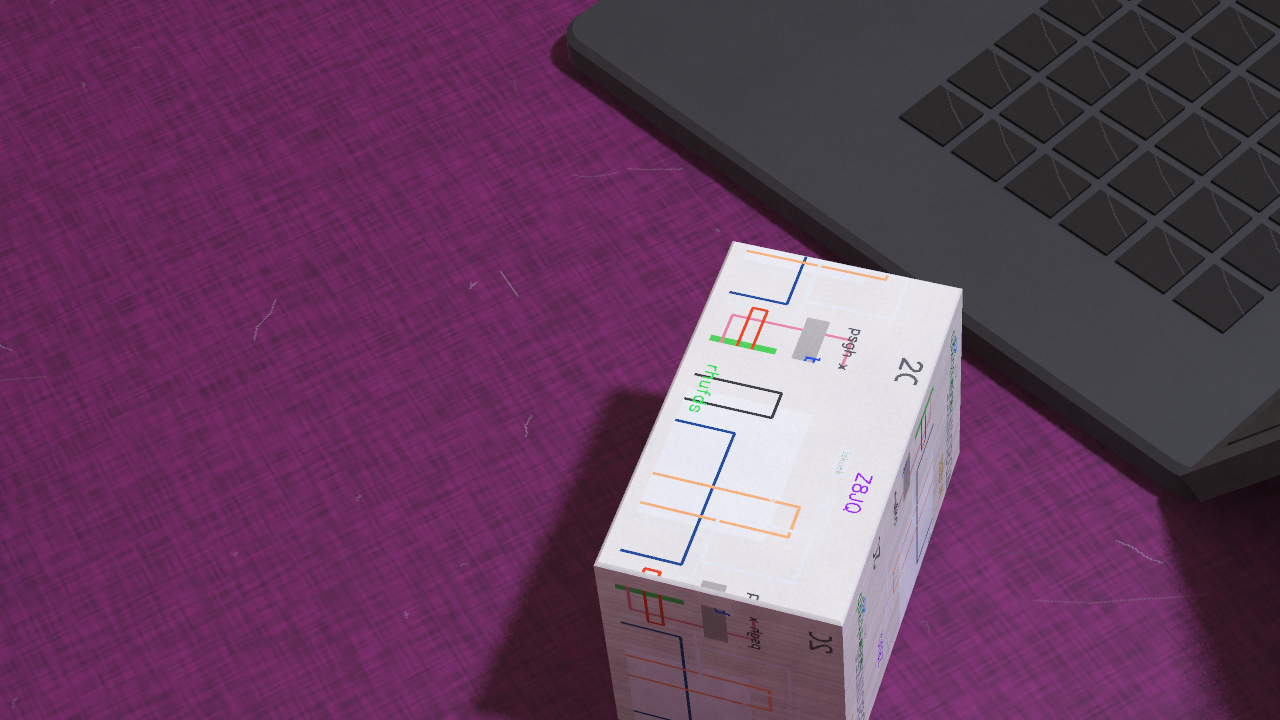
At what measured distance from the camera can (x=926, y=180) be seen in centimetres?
72.2

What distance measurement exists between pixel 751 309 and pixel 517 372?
0.320 ft

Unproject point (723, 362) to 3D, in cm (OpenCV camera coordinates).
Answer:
(1.9, 0.1, 62.0)

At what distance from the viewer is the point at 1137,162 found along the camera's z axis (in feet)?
2.358

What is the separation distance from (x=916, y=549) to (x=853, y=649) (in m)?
0.060

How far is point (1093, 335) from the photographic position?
0.684m

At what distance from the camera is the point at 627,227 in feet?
2.414

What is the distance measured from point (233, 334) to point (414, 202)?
6.4cm

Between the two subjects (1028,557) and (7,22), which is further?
(7,22)

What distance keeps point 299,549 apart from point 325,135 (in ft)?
0.468

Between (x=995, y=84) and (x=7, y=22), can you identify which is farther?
(x=7, y=22)

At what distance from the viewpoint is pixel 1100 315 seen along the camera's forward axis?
2.258 feet

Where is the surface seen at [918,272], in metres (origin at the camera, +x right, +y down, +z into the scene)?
(0.072, -0.023, 0.702)

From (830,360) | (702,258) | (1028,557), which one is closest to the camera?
(830,360)

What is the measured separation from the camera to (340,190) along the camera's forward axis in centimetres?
75.3

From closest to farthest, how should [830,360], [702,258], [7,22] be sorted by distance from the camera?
1. [830,360]
2. [702,258]
3. [7,22]

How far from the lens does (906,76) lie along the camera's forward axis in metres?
0.747

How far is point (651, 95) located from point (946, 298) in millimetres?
153

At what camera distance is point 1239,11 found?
0.753m

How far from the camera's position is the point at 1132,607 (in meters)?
0.646

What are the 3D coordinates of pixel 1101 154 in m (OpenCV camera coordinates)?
(0.122, -0.054, 0.721)

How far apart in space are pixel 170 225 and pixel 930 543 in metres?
0.233

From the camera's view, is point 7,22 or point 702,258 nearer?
point 702,258
